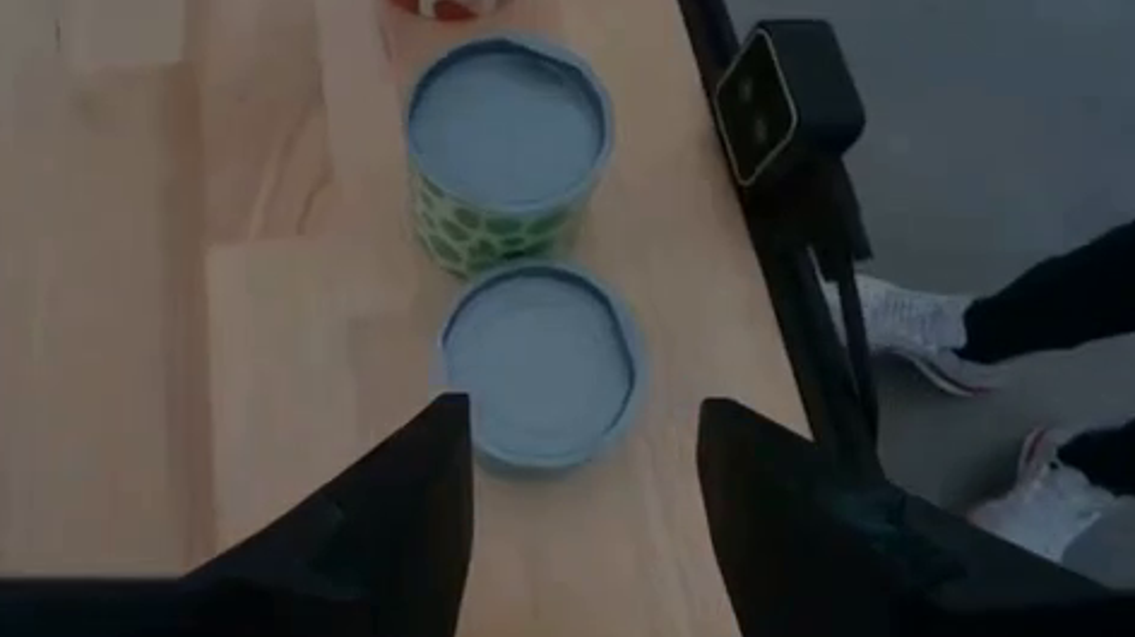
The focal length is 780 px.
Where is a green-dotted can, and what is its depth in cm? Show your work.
Pixel: (510, 126)
Opposite edges: (503, 36), (520, 259)
Apparent span = √((520 - 503)² + (259 - 36)²) = 224 px
Physical span ≈ 7.0 cm
Distance from the camera = focal length × physical span / apparent span = 780 × 7.0 / 224 = 24.4 cm
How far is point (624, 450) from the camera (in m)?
0.256
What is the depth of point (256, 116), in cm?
29.0
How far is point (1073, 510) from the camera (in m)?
0.979
